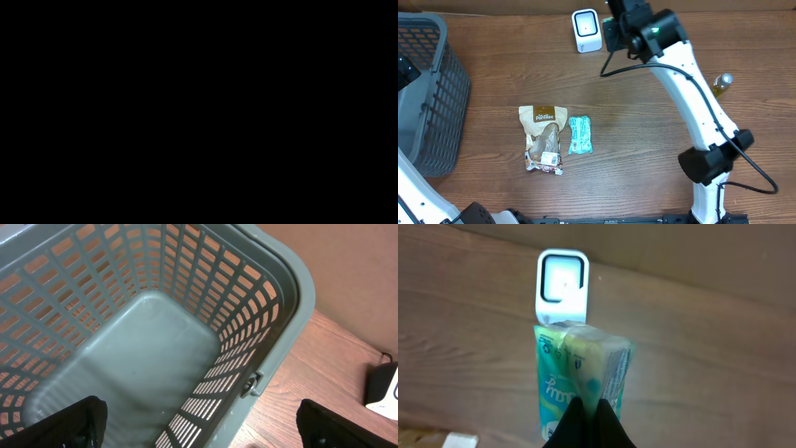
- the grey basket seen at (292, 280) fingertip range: 7.4 in
